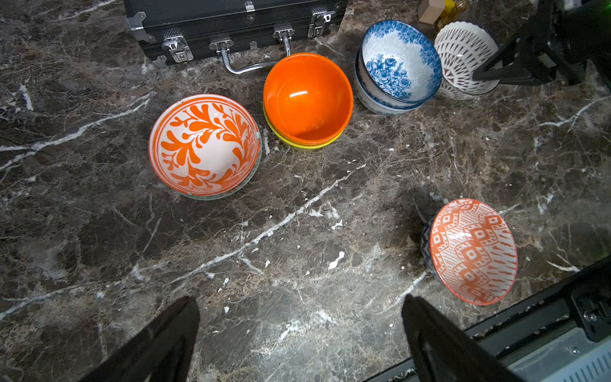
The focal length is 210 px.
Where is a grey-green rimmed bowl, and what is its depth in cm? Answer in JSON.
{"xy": [249, 177], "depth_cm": 23.8}
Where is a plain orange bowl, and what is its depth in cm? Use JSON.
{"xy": [307, 96], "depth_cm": 29.6}
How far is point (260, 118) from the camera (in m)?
0.319
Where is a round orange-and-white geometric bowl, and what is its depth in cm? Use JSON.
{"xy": [473, 251], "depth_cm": 29.6}
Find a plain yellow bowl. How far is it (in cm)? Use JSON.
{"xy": [302, 146], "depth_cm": 26.2}
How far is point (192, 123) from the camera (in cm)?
26.0
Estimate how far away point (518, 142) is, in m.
0.366
